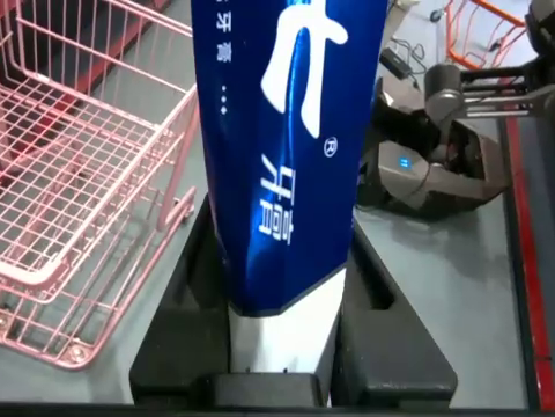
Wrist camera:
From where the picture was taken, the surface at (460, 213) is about 1.7 metres away.
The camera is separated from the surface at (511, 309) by 1.6 metres.
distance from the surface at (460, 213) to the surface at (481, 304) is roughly 0.4 metres
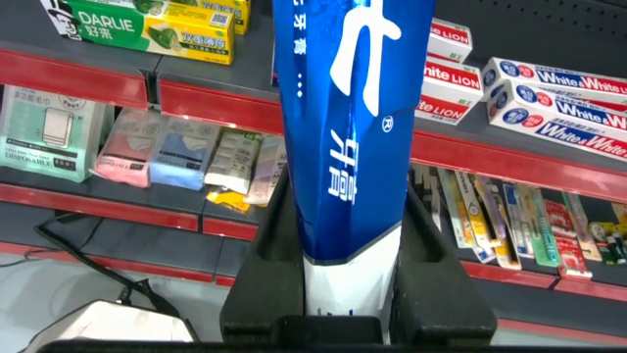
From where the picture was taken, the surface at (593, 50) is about 0.5 metres away.
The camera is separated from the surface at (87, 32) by 0.4 metres.
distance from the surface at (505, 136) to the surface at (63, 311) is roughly 1.2 metres
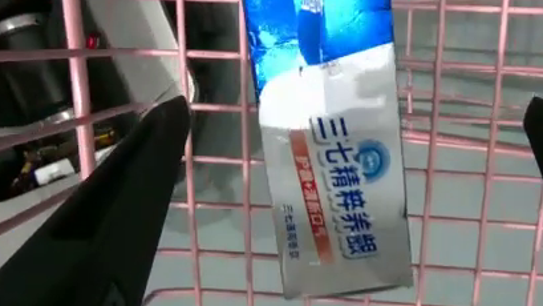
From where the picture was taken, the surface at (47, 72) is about 0.7 metres away.
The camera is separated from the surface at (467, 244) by 0.8 metres.
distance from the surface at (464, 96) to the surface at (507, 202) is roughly 0.2 metres
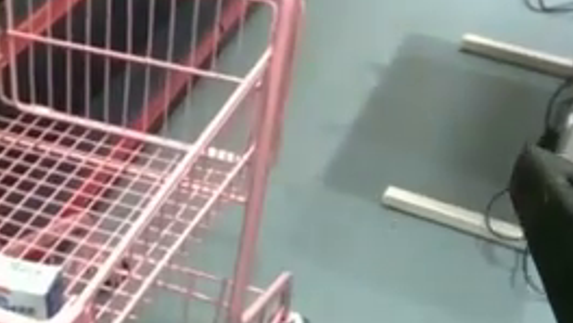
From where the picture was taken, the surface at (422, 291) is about 1.5 metres away.
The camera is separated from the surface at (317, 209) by 1.6 metres.
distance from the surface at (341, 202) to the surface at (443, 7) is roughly 0.9 metres
